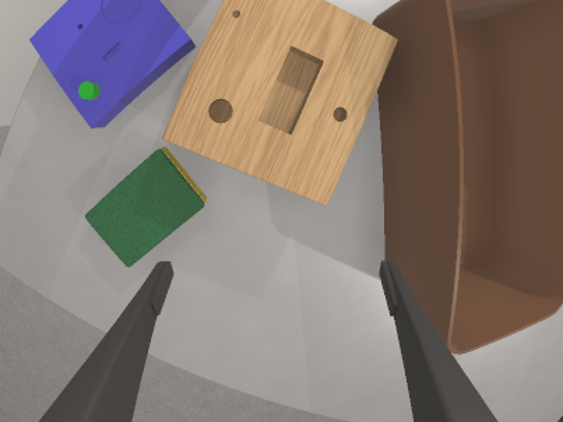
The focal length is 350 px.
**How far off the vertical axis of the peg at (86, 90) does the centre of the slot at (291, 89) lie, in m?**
0.16 metres

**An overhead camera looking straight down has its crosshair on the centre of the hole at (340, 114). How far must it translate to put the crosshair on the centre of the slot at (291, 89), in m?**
0.04 metres

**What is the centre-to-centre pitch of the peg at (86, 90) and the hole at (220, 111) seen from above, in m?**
0.11 metres

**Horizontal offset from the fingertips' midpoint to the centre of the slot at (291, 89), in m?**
0.07 metres

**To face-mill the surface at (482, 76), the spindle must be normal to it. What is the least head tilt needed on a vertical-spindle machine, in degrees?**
0 degrees

